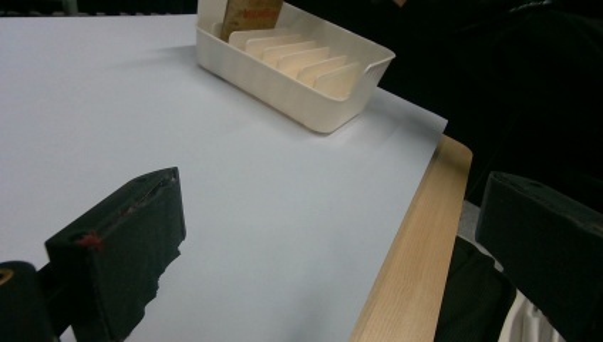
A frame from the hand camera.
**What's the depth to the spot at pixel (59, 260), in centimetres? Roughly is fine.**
5 cm.

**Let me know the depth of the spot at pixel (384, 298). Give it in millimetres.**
229 mm.

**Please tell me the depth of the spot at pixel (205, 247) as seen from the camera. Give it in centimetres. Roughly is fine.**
20 cm.

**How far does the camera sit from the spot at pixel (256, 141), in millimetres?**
315 mm.

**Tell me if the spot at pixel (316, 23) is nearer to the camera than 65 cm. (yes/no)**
Yes.

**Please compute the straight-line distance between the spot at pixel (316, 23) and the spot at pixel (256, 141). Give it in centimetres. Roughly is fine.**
22 cm.

